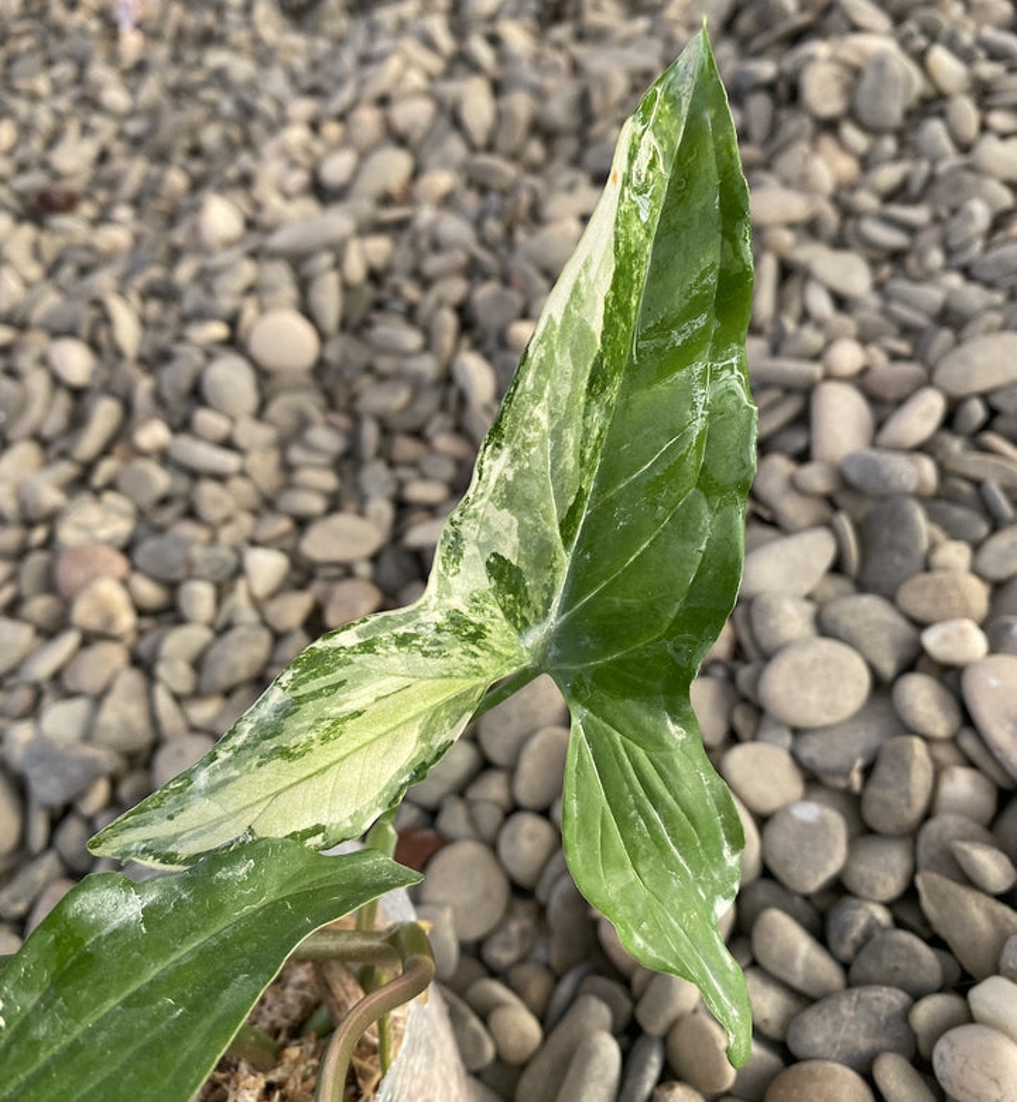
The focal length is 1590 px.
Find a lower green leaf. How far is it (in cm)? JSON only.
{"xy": [656, 845], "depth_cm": 29.7}
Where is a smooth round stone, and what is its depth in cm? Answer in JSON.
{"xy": [853, 1027], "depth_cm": 36.7}
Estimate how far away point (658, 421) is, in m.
0.286
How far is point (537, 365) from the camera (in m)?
0.284
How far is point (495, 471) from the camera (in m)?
0.288
